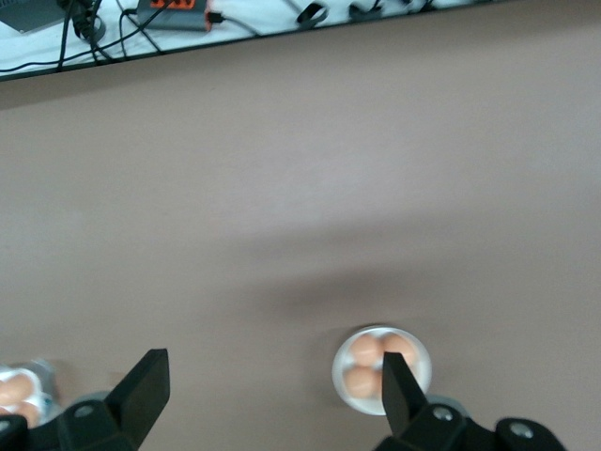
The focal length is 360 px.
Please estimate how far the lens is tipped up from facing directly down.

5 deg

